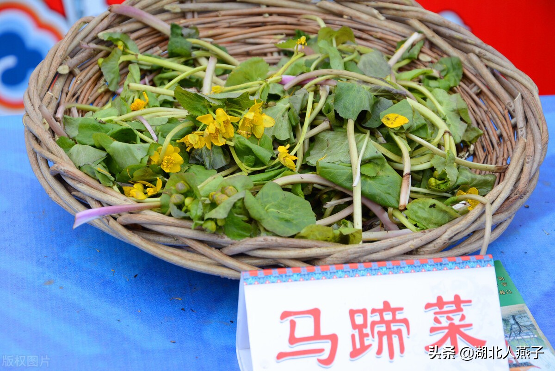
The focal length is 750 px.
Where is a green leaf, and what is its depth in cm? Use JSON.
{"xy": [371, 180], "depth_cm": 72.1}
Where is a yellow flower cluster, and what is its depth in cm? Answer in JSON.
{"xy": [226, 127], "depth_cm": 70.1}
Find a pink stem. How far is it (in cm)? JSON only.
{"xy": [332, 185], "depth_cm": 73.2}
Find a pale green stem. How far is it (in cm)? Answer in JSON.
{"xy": [354, 176], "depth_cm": 70.7}
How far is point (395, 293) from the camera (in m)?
0.630
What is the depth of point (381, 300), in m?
0.626
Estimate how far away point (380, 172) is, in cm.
72.8
